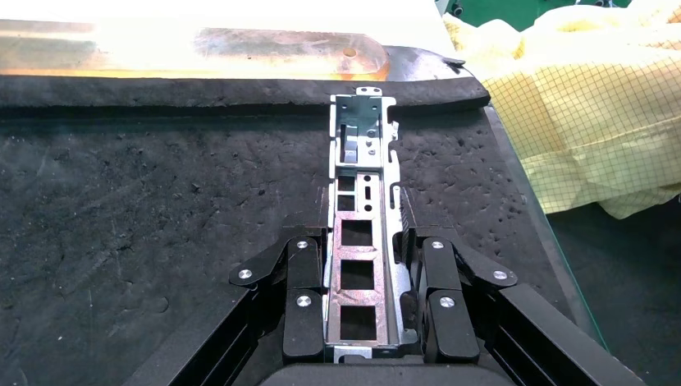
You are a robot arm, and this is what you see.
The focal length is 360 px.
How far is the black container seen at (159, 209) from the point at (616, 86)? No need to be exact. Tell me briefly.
The distance is about 341 mm.
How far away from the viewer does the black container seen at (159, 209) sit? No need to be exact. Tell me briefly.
It's 164 mm away.
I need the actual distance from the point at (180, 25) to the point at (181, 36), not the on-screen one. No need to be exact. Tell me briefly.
Around 11 mm, point to point.
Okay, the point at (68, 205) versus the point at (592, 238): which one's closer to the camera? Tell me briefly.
The point at (68, 205).
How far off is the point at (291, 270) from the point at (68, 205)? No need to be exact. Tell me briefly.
Straight line: 121 mm.
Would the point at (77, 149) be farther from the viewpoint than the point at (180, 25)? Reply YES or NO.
NO.
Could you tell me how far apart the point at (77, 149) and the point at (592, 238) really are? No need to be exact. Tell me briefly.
Looks like 374 mm.
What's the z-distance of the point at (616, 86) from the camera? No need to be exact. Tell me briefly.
I'd estimate 283 mm.
